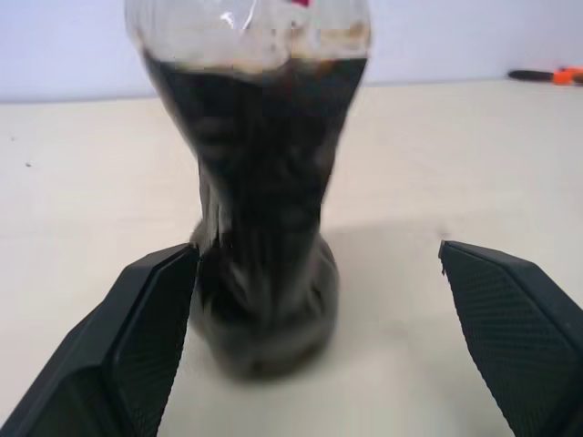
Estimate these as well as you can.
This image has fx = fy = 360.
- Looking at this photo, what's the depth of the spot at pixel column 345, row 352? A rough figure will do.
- 11 centimeters.
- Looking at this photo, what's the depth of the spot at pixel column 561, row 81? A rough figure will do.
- 52 centimeters.
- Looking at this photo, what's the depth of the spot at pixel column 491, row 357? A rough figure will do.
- 8 centimeters.
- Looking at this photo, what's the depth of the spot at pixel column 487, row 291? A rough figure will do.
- 8 centimeters.
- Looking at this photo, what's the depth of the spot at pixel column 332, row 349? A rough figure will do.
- 11 centimeters.
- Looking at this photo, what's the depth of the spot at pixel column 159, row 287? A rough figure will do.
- 7 centimeters.
